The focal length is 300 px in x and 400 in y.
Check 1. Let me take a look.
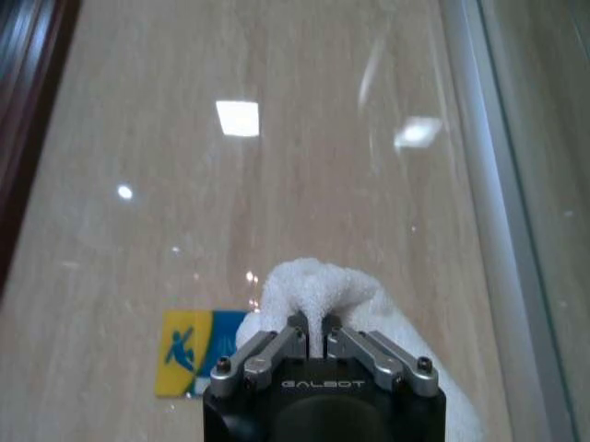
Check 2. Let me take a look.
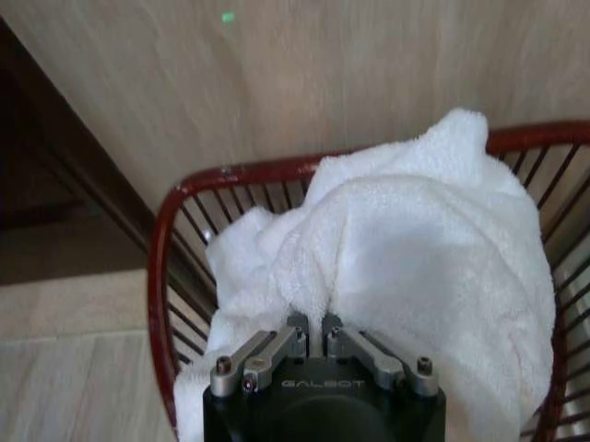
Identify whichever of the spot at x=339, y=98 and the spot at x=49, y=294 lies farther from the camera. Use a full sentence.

Of the two, the spot at x=339, y=98 and the spot at x=49, y=294, the farther is the spot at x=49, y=294.

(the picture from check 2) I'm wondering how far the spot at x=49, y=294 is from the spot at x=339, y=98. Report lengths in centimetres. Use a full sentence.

The actual distance between the spot at x=339, y=98 and the spot at x=49, y=294 is close to 85.2 centimetres.

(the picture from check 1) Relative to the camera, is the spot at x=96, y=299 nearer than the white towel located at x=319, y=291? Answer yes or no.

no

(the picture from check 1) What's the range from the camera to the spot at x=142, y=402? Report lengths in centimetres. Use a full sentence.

Looking through the camera, the spot at x=142, y=402 is about 29.0 centimetres away.

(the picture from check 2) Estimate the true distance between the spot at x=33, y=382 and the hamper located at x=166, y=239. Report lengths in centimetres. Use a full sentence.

The spot at x=33, y=382 and the hamper located at x=166, y=239 sit about 67.8 centimetres from each other.

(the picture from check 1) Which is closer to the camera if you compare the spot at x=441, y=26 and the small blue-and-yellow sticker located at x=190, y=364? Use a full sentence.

The nearer to the camera, of the spot at x=441, y=26 and the small blue-and-yellow sticker located at x=190, y=364, is the small blue-and-yellow sticker located at x=190, y=364.

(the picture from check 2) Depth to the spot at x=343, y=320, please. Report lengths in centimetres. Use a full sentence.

From the lens, the spot at x=343, y=320 is about 20.3 centimetres away.

